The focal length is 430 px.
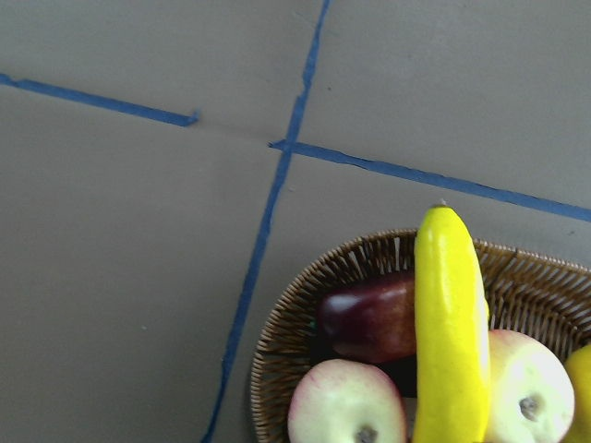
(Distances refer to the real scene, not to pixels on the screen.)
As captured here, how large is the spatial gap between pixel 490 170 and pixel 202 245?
250mm

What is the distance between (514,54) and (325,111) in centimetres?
16.7

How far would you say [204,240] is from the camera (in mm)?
367

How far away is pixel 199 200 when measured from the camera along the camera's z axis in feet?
1.216

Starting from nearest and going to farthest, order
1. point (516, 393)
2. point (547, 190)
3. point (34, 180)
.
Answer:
point (516, 393) → point (547, 190) → point (34, 180)

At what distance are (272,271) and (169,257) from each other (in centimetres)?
9.1

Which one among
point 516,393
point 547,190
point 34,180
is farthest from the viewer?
point 34,180

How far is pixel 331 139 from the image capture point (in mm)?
367

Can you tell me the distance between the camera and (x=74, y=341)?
36.8cm

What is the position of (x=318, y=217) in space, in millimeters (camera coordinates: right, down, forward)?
(18, -2, 361)

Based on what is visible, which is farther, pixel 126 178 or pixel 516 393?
pixel 126 178

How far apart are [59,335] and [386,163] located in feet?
1.042

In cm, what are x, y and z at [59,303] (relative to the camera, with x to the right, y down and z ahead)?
(-20.7, 7.2, 37.1)

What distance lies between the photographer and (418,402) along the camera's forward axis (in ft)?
0.863

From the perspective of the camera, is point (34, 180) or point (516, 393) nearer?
point (516, 393)

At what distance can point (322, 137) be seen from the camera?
0.368 metres

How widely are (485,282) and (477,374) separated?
0.106 m

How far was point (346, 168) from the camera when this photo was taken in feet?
1.193

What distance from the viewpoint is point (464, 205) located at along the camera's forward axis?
35.4 centimetres

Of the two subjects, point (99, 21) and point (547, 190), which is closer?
point (547, 190)

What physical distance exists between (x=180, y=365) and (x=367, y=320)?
6.67 inches

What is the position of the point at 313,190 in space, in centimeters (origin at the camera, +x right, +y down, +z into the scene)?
(1.4, -2.5, 36.4)

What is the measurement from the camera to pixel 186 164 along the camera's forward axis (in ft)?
1.228
